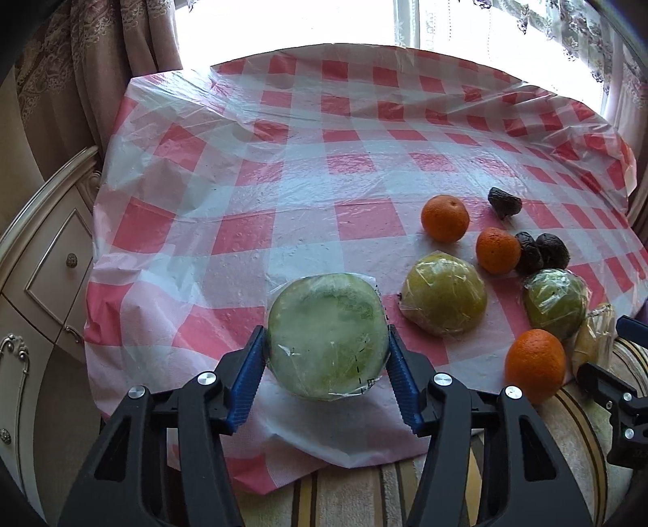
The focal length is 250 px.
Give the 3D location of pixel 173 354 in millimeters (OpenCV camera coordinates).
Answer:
(-82, 46, 112)

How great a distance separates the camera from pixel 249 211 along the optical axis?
0.239 meters

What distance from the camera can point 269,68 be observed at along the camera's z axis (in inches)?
15.18

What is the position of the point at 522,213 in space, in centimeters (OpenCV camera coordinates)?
(22.7, -6.4, 21.6)

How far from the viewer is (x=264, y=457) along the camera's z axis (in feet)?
0.292

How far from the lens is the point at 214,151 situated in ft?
0.894

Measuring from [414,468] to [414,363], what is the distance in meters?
0.069

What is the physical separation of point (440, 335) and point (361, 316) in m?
0.066

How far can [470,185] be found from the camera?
0.251 meters

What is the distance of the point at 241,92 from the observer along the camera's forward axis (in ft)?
1.189

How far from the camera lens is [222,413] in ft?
0.203

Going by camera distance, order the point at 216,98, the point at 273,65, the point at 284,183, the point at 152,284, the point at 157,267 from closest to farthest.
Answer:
1. the point at 152,284
2. the point at 157,267
3. the point at 284,183
4. the point at 216,98
5. the point at 273,65

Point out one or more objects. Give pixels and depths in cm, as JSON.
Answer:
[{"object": "red-checked plastic cloth", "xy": [284, 195], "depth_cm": 25.4}]

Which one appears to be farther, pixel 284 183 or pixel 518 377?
pixel 284 183

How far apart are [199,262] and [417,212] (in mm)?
203

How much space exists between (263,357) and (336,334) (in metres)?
0.036

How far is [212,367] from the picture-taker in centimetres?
11.5

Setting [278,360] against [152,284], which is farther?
[152,284]
